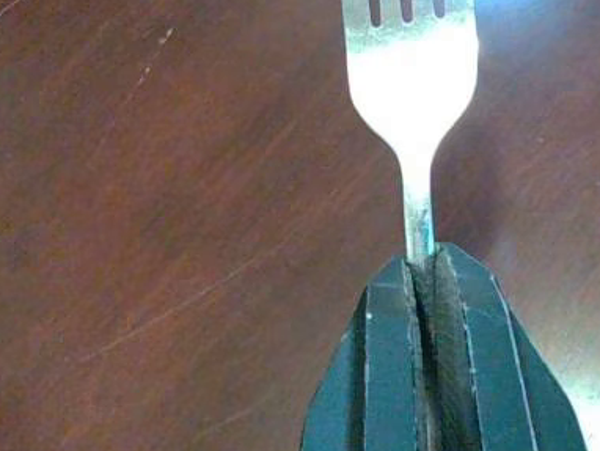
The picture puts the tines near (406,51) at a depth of 112 mm.
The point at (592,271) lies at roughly 143 mm from the camera.
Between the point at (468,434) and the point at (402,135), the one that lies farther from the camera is the point at (402,135).
